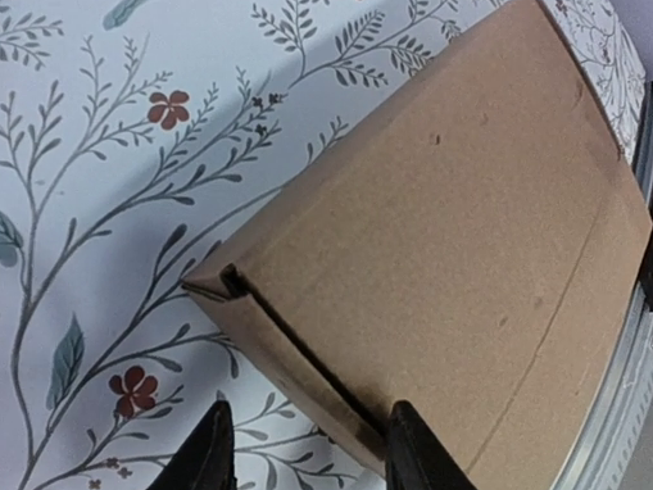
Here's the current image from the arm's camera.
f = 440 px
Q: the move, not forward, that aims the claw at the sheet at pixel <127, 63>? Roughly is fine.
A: Left: 59 mm, then up: 72 mm
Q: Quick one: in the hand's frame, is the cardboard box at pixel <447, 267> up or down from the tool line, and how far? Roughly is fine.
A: Up: 25 mm
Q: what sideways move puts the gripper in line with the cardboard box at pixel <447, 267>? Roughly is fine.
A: Right: 35 mm
